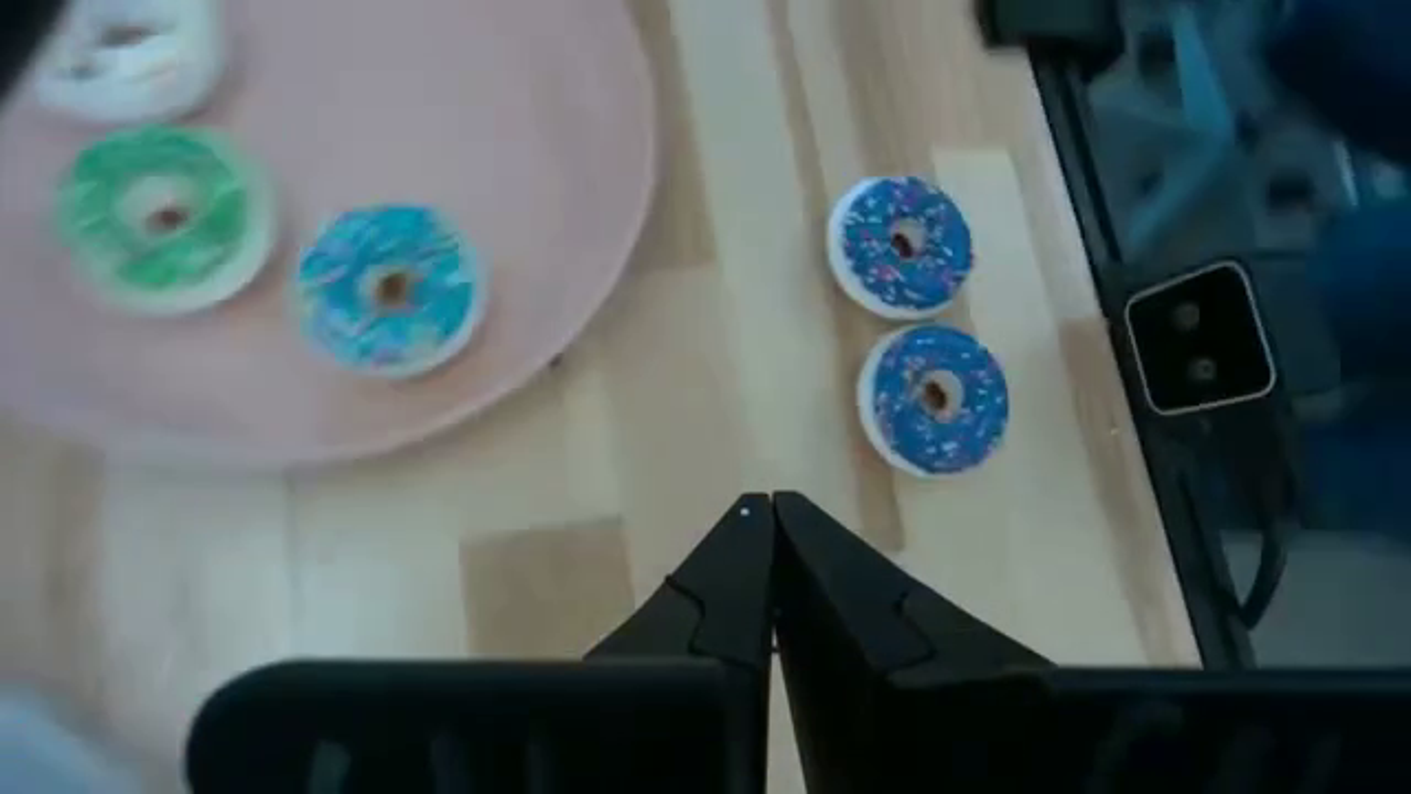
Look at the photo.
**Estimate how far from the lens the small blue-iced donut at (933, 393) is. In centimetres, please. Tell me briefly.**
Looking through the camera, the small blue-iced donut at (933, 393) is about 22.5 cm away.

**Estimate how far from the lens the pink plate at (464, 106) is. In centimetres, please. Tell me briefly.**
Looking through the camera, the pink plate at (464, 106) is about 21.9 cm away.

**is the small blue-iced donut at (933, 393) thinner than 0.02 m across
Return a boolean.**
false

